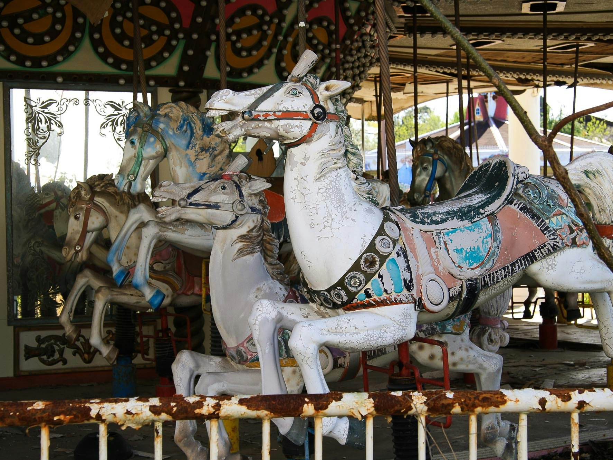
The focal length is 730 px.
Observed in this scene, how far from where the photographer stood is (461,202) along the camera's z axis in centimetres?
299

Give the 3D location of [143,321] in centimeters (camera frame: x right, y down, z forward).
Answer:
(-129, 72, 584)

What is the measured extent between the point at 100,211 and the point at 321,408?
3.45 meters

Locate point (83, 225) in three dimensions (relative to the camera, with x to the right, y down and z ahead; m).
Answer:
(-1.45, -0.03, 4.80)

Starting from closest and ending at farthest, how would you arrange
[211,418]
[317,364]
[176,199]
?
[211,418] → [317,364] → [176,199]

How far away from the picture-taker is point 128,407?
1701mm

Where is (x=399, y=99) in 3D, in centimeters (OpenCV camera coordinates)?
(149, -210, 1175)

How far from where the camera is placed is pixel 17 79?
5.46m

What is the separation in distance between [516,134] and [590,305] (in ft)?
27.1

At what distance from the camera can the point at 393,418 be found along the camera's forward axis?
2790mm

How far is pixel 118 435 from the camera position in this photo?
12.0 ft

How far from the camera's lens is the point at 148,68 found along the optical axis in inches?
220

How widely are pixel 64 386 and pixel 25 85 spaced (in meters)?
2.27

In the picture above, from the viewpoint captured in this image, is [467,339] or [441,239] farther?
[467,339]

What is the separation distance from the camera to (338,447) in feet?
12.6

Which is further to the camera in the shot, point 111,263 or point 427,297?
point 111,263

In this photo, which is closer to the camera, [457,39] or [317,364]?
[457,39]

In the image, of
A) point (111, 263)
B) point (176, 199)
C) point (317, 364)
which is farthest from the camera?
point (111, 263)

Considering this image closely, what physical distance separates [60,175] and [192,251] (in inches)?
75.5

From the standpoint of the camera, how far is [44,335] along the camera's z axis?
5626 millimetres

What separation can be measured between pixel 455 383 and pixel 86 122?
11.4ft

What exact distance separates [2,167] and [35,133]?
1.17 feet

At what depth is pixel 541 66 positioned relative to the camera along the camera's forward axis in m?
9.39
